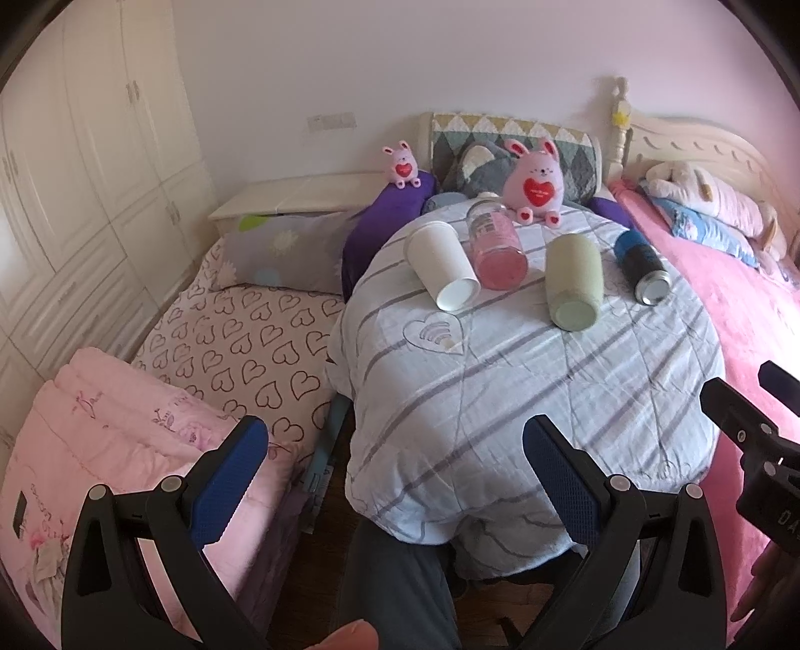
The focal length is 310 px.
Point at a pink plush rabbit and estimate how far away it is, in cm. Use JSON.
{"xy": [533, 183], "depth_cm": 45.6}
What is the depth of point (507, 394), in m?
0.268
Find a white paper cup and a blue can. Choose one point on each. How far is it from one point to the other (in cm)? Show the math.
White paper cup: pixel (443, 273), depth ≈ 32.7 cm
Blue can: pixel (643, 268), depth ≈ 31.3 cm
Difference in the image plane ≈ 28.9 cm
Depth difference = 32.7 - 31.3 = 1.4 cm
Total distance = √(difference in the image plane² + depth difference²) = √(28.9² + 1.4²) = 28.9 cm
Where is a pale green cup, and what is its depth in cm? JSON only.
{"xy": [573, 283], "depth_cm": 28.6}
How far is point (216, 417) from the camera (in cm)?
57.7
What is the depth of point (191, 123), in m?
1.293
